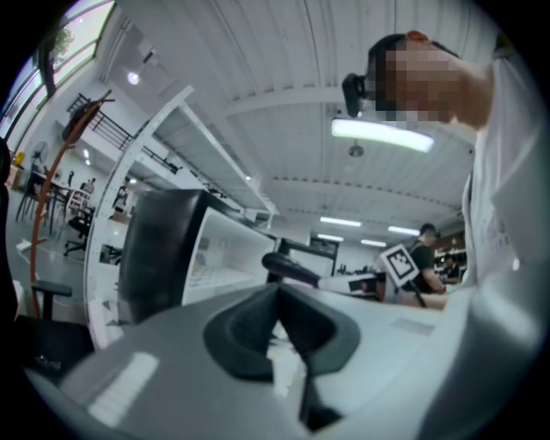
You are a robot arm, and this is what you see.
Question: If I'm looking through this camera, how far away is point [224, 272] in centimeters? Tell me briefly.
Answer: 42.0 cm.

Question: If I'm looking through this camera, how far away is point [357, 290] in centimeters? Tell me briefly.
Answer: 17.9 cm.

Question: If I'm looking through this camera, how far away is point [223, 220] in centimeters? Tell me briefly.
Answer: 24.4 cm.

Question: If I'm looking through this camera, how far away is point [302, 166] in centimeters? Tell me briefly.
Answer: 239.6 cm.

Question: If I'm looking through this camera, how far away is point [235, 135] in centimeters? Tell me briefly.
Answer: 168.5 cm.

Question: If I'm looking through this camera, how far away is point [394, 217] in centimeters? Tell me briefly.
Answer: 318.7 cm.

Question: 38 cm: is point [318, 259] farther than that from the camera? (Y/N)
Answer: Y

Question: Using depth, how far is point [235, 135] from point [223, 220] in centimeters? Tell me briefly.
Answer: About 197.8 cm.

